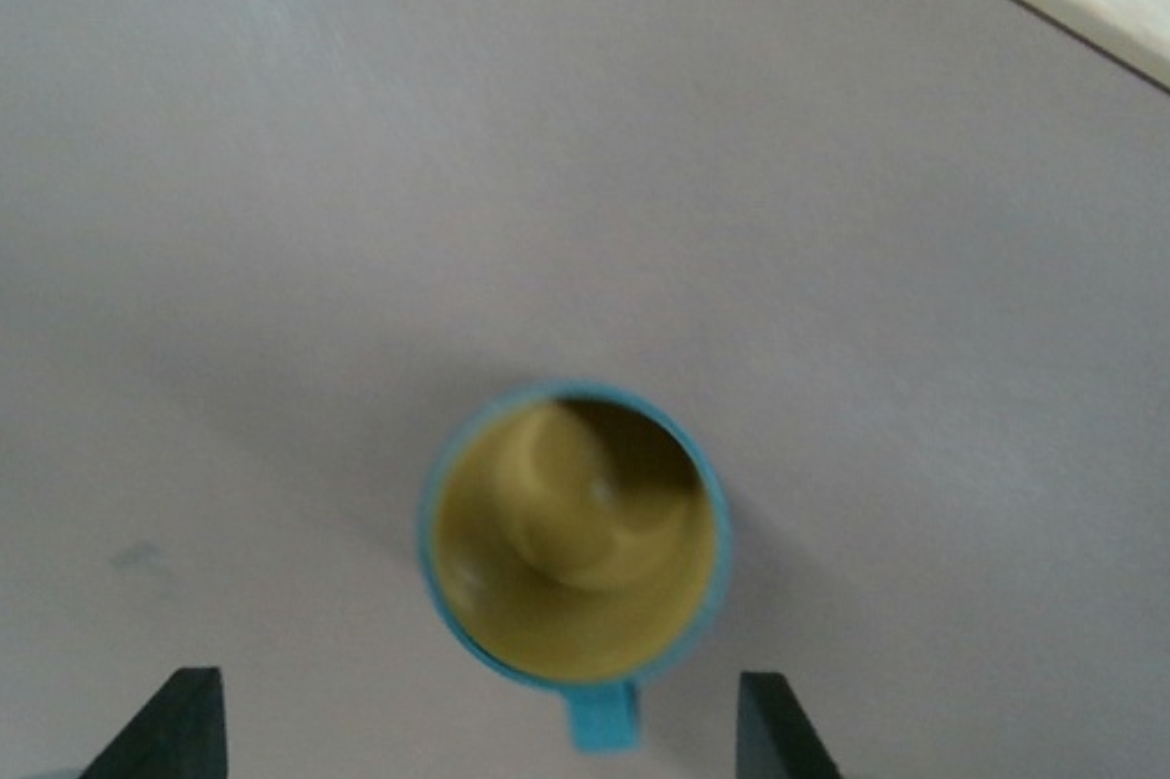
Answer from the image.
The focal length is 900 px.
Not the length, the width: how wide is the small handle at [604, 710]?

0.019 meters

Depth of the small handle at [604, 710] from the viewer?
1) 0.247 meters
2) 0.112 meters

1

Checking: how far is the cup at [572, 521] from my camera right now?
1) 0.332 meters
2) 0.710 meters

1

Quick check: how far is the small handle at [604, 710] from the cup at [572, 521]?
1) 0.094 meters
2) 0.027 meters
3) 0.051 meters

1

